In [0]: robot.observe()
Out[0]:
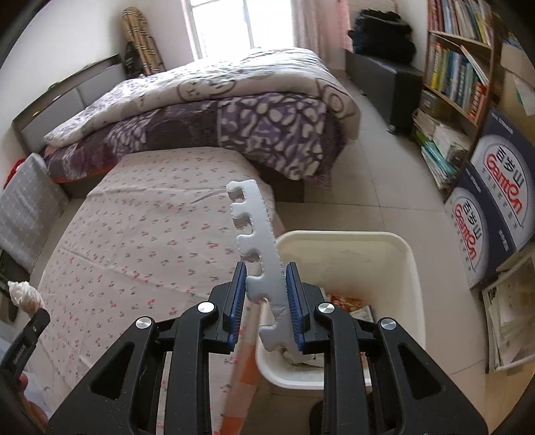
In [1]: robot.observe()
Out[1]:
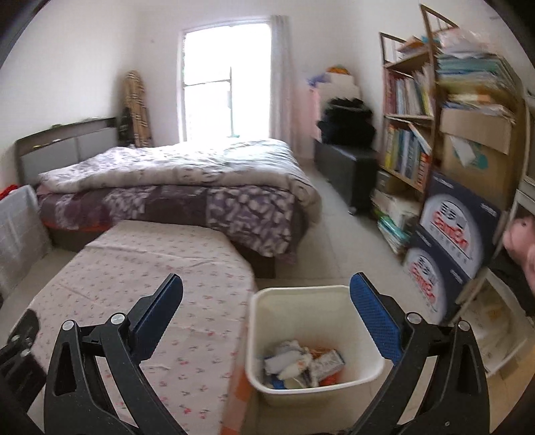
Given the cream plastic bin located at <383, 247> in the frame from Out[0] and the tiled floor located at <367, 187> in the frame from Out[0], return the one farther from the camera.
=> The tiled floor.
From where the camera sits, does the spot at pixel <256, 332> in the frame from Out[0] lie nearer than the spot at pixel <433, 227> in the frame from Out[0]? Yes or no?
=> Yes.
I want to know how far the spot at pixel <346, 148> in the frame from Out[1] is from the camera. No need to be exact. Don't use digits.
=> One hundred forty-five centimetres.
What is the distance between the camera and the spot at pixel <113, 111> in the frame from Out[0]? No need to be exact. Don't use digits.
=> Sixty-one centimetres.
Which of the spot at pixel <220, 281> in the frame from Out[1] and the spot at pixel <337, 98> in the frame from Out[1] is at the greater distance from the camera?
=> The spot at pixel <337, 98> in the frame from Out[1].
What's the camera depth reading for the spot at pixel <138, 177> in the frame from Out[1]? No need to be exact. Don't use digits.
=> Seventy-five centimetres.
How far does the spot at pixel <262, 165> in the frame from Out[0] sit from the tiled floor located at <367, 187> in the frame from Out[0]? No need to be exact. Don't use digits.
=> Forty-three centimetres.
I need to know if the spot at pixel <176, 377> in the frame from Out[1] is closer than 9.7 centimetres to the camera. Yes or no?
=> No.
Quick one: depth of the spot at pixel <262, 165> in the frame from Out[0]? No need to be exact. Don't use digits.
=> Fifty-seven centimetres.
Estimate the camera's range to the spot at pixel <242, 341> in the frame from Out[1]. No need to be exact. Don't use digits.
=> Thirty centimetres.
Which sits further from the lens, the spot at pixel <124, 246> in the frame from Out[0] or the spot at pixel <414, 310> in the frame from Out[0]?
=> The spot at pixel <124, 246> in the frame from Out[0].
